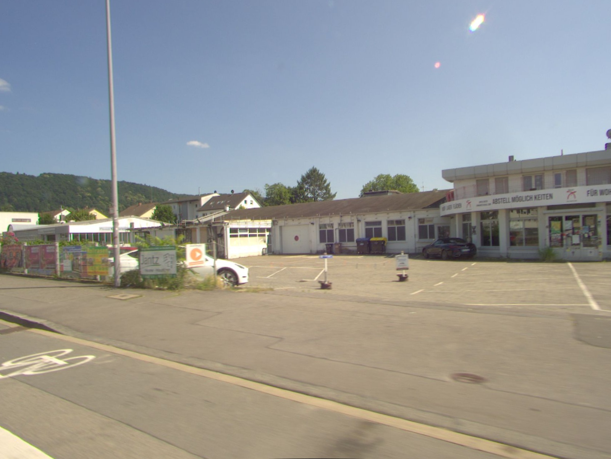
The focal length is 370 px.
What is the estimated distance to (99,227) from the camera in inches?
2491

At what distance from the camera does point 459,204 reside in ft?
83.2

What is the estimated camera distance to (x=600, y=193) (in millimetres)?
19099

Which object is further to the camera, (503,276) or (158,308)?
(503,276)

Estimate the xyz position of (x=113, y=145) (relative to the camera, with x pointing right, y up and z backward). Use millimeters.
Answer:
(-5368, 2251, -10700)

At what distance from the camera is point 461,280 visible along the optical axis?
14.5 meters

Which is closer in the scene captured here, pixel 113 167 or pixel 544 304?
pixel 544 304

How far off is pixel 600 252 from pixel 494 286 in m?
10.5

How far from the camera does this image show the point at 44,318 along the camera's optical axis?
23.7 ft

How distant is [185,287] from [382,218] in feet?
88.7

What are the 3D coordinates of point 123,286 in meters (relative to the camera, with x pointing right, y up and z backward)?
(-5.05, -1.51, -10.48)

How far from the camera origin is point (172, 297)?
8838mm

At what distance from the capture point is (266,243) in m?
40.4

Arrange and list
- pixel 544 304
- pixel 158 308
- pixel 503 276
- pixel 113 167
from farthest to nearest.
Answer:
pixel 503 276, pixel 113 167, pixel 544 304, pixel 158 308

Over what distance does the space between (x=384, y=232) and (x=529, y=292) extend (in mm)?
23809

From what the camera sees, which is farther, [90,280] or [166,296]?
[90,280]

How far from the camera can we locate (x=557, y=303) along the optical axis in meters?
8.81

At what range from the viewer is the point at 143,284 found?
10139 millimetres

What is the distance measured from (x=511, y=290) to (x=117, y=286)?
1152cm

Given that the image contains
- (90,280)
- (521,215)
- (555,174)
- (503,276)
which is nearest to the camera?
(90,280)

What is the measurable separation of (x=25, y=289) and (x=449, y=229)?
29019 millimetres

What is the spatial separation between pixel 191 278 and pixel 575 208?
20792 millimetres

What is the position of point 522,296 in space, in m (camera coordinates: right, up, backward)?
(5.93, -1.75, -10.04)
